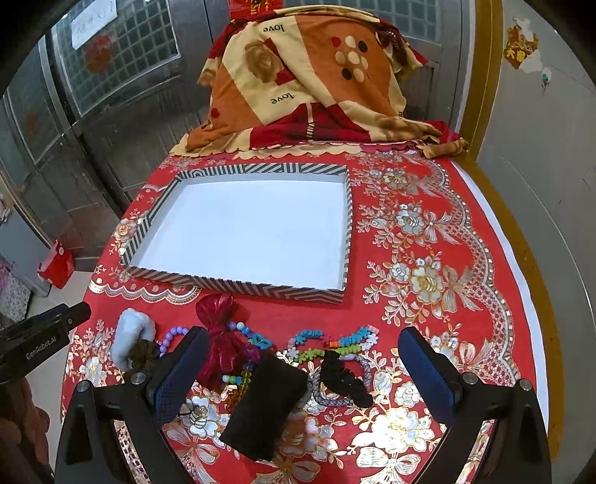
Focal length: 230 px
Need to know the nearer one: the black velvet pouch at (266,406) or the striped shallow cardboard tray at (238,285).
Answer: The black velvet pouch
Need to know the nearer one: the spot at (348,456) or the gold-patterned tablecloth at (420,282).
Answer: The spot at (348,456)
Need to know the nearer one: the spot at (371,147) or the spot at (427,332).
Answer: The spot at (427,332)
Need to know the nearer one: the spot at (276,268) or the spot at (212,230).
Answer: The spot at (276,268)
